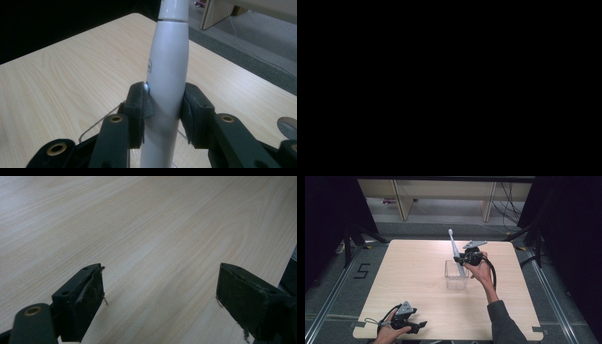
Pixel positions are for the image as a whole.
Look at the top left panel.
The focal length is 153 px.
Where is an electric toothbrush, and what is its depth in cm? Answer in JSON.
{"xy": [168, 70], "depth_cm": 8.3}
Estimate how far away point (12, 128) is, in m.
0.272
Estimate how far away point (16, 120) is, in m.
0.283
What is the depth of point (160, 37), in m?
0.082
